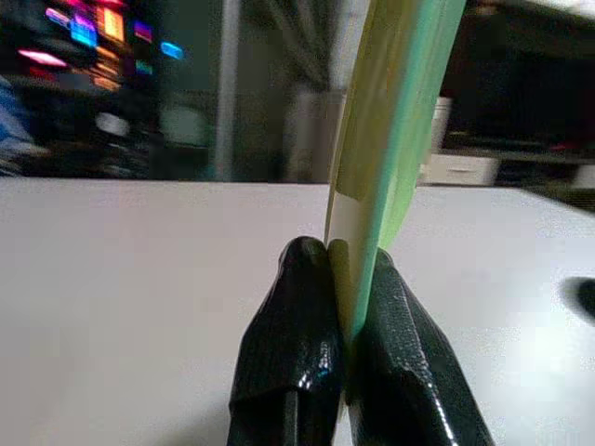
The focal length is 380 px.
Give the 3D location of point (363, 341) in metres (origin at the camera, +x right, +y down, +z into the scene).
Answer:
(0.010, 0.019, 0.063)

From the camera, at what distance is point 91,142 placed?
909mm

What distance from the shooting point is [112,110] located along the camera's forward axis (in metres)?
0.937

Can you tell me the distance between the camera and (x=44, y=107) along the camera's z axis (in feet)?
2.920

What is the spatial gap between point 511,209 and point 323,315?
33.04 inches

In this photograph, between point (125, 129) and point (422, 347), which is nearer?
point (422, 347)

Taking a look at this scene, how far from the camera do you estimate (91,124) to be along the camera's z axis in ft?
2.968

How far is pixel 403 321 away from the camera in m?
0.062

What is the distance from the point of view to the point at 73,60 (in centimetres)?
103.7

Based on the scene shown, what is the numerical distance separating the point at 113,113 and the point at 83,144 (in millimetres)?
105

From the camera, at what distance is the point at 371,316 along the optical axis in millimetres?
64

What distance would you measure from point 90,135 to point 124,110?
108 mm

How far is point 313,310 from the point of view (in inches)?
2.45

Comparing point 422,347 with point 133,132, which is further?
point 133,132

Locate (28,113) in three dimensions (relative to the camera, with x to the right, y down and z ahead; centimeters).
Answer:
(-62.4, -25.4, 85.8)

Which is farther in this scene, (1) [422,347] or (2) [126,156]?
(2) [126,156]

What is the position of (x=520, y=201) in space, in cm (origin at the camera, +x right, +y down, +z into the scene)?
(49.5, -5.2, 84.6)

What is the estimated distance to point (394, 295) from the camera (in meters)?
0.066

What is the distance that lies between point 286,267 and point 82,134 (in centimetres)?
100.9

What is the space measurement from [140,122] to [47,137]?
0.214 m
